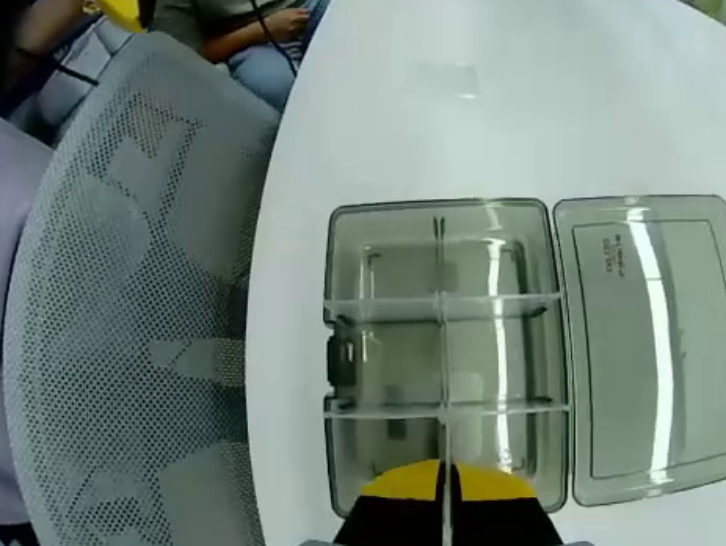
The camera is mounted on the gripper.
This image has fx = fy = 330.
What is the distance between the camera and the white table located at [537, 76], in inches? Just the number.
9
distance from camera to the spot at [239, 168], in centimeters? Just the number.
27
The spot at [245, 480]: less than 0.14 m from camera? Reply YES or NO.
NO
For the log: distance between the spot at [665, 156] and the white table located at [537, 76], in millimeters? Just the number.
140
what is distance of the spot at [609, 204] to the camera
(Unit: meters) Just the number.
0.14
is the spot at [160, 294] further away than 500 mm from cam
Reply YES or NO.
NO
